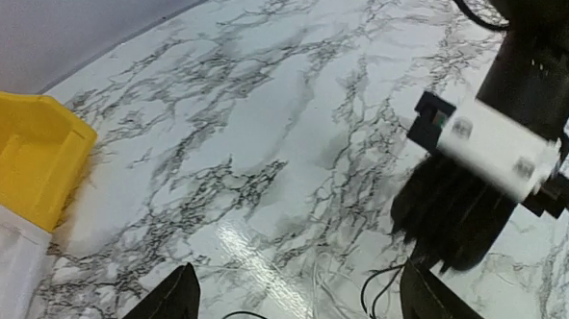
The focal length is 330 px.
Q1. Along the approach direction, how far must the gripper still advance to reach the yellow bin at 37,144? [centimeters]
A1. 20.8

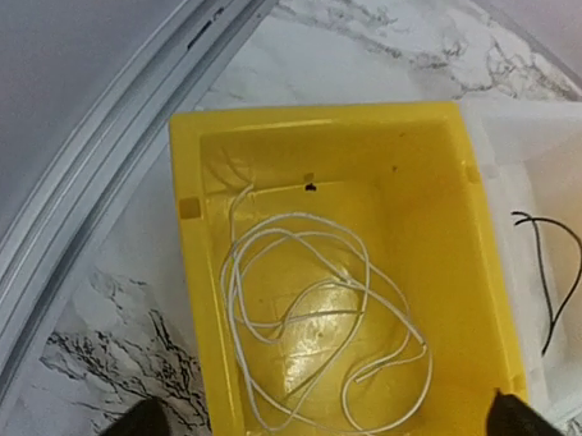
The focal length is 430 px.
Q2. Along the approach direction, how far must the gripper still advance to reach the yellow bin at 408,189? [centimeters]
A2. 13.2

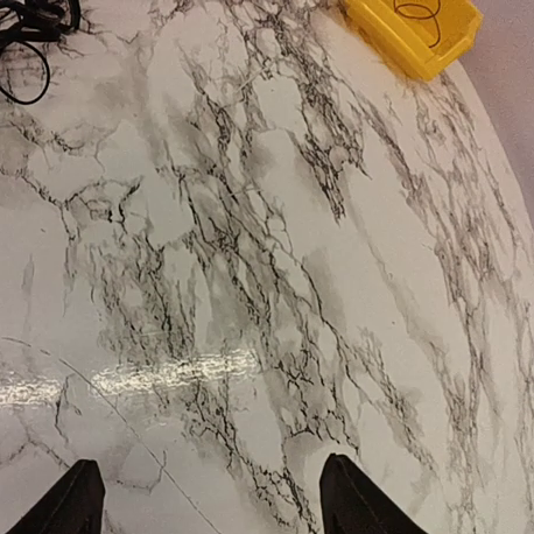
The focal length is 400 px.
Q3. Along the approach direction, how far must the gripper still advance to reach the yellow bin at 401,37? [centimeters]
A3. 31.9

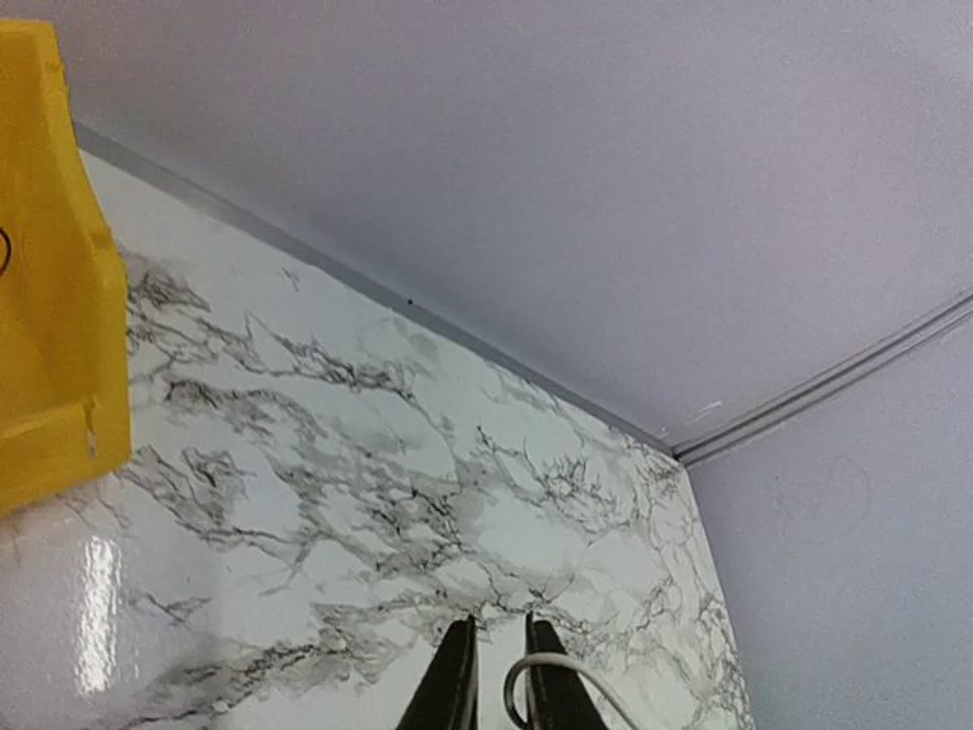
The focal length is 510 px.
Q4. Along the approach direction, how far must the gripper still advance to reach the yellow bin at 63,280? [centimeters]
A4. 6.4

